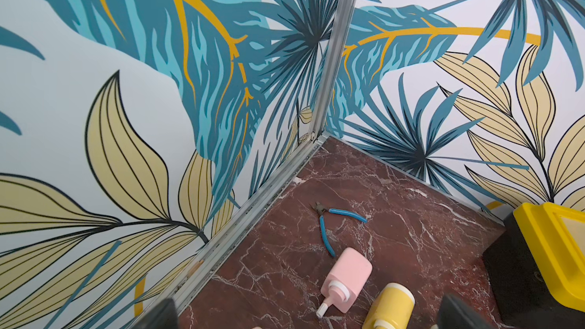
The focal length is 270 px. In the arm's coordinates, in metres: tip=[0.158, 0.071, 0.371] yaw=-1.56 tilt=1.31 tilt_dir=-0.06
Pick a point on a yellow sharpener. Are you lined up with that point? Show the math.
Yellow sharpener: at (386, 320)
Going straight down, the gripper lands: below the picture
Error right in the picture ≈ 0.186 m
Error up in the picture ≈ 0.099 m
Picture right, in the arm's axes = (cos(yaw), sin(yaw)) = (cos(-1.56), sin(-1.56)) = (0.011, -1.000)
Picture up, in the arm's axes = (-sin(yaw), cos(yaw)) = (1.000, 0.011)
Move = error right × picture right + error up × picture up = 0.186 × (0.011, -1.000) + 0.099 × (1.000, 0.011) = (0.101, -0.185) m
Goal = tip + move = (0.158, 0.071) + (0.101, -0.185) = (0.259, -0.114) m
Length of the move = √(0.101² + (-0.185)²) = 0.211 m
Lined up (within 0.02 m)? 0.211 ≥ 0.02, so no
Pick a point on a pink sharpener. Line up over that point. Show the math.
Pink sharpener: at (345, 280)
Going straight down, the gripper lands: below the picture
Error right in the picture ≈ 0.130 m
Error up in the picture ≈ 0.149 m
Picture right, in the arm's axes = (cos(yaw), sin(yaw)) = (cos(-1.56), sin(-1.56)) = (0.011, -1.000)
Picture up, in the arm's axes = (-sin(yaw), cos(yaw)) = (1.000, 0.011)
Move = error right × picture right + error up × picture up = 0.130 × (0.011, -1.000) + 0.149 × (1.000, 0.011) = (0.150, -0.128) m
Goal = tip + move = (0.158, 0.071) + (0.150, -0.128) = (0.308, -0.057) m
Length of the move = √(0.150² + (-0.128)²) = 0.197 m
Lined up already (within 0.02 m)? 0.197 ≥ 0.02, so no
